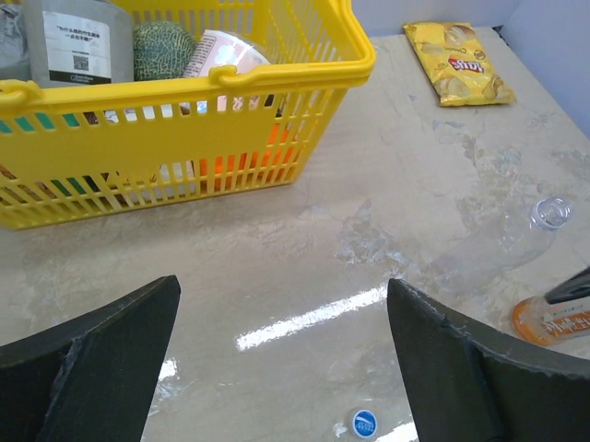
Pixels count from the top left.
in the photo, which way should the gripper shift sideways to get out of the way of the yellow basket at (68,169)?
right
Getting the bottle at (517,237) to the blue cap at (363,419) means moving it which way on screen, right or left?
left
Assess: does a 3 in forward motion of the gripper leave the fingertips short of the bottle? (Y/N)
Y
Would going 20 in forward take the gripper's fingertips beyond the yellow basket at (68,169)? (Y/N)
Y
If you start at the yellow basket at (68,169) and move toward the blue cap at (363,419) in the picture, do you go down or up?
down
